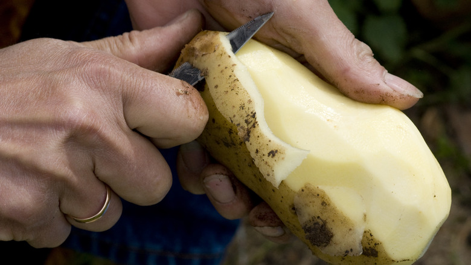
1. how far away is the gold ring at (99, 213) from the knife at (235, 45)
94 millimeters
